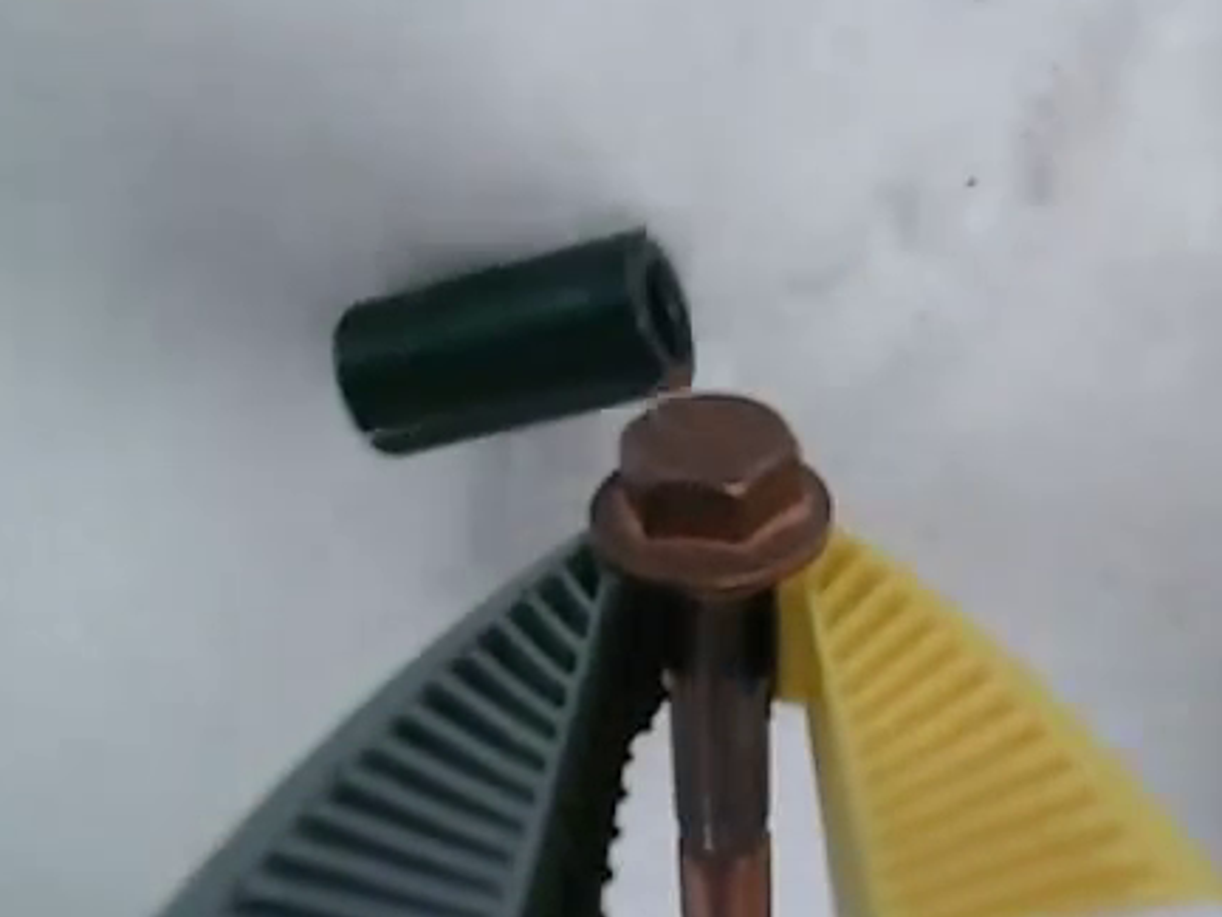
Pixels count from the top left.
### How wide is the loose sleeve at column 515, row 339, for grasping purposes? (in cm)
1.8 centimetres

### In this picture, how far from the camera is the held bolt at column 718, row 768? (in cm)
12.3 centimetres

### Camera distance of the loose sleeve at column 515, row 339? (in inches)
5.3 inches

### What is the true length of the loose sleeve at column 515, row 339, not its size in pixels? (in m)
0.039 metres

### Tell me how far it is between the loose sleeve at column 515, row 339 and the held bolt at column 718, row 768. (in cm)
4.8 centimetres

